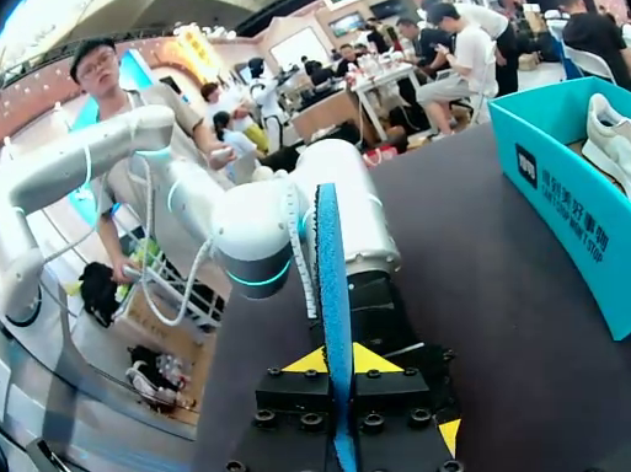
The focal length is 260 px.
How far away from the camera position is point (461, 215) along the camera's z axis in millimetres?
371

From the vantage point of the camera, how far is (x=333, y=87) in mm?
2315

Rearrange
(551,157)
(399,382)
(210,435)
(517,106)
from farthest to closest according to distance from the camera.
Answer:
(210,435)
(517,106)
(551,157)
(399,382)

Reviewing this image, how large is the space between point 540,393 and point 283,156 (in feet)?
8.489

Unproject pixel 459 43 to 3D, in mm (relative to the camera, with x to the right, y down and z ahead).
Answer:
(971, -1418, 1261)

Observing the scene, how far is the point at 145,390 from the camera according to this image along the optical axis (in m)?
1.392

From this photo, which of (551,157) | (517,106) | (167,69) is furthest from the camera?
(167,69)

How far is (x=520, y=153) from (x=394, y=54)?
9.333 ft

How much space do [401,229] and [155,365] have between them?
2.143m

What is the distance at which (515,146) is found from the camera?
0.911 ft

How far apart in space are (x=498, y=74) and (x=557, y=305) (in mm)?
2427

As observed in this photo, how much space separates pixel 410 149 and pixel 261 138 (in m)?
1.914

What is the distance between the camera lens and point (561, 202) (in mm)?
201

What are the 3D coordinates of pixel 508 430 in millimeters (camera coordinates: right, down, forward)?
(178, 186, 140)

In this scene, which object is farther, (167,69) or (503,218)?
(167,69)

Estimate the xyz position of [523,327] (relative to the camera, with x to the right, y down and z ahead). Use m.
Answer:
(0.226, 0.099, 0.203)

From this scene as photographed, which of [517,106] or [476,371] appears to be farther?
[517,106]

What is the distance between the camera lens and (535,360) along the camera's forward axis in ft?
0.557

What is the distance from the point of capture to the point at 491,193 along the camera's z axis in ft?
1.189

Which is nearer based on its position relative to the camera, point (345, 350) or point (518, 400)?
point (345, 350)

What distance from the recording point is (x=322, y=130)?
228.4 centimetres

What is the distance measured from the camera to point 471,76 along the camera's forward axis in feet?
4.484

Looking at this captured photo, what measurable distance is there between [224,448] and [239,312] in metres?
0.289
